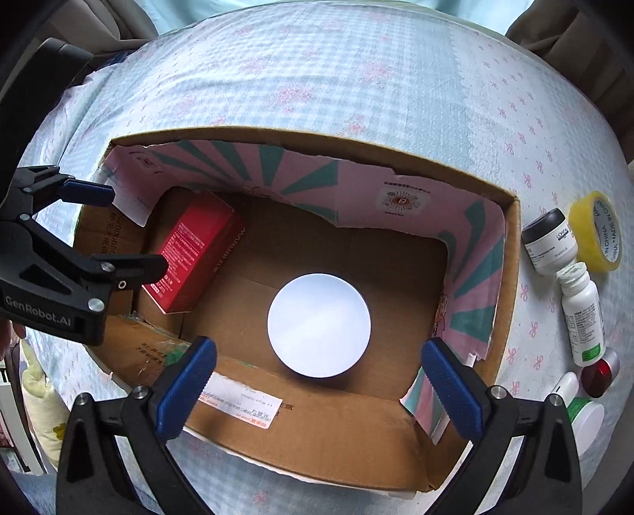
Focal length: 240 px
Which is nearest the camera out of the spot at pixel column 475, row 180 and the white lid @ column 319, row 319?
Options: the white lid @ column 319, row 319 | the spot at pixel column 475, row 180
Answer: the spot at pixel column 475, row 180
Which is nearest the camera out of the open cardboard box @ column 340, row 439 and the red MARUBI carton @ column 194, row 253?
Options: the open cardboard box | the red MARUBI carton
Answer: the open cardboard box
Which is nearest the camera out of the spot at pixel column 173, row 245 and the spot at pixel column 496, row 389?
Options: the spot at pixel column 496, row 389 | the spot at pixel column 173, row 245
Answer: the spot at pixel column 496, row 389
